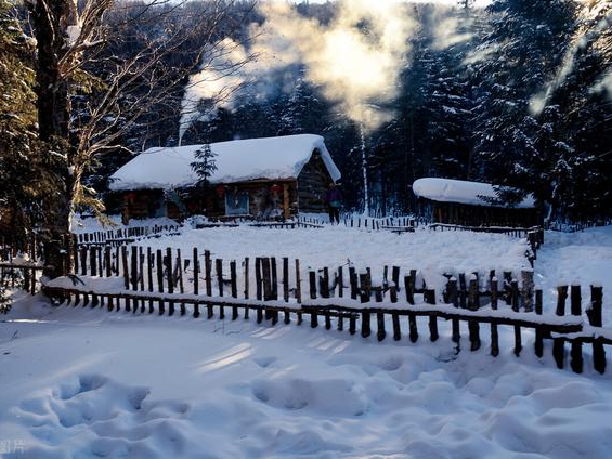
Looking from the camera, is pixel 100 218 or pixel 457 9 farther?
pixel 457 9

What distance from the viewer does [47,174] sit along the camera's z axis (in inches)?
197

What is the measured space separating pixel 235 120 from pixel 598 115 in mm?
33423

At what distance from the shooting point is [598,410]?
312cm

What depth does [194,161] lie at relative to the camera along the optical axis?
27544 mm

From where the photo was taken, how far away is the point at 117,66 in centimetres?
820

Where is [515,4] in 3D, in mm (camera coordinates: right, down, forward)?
(11310, -12157, 24030)

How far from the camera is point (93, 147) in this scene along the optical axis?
26.3ft

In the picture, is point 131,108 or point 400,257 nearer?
point 131,108

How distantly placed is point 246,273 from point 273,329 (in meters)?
1.01

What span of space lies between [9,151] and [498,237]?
1498 cm

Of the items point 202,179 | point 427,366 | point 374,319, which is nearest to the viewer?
point 427,366

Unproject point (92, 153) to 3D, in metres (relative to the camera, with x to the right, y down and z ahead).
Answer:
(-4.03, -1.44, 8.46)

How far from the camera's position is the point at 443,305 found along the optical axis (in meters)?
4.66

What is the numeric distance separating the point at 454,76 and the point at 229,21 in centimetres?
3196

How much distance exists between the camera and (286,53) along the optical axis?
206ft

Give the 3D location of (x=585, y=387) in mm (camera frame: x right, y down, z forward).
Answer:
(2165, 1221, 3437)

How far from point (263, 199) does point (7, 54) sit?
68.3ft

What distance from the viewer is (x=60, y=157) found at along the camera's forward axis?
5616 millimetres

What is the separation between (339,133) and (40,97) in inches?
1362

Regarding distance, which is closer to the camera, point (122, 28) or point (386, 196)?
point (122, 28)

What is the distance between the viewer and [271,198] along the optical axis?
26472 mm

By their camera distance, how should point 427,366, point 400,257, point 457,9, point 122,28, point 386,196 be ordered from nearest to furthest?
point 427,366
point 122,28
point 400,257
point 386,196
point 457,9
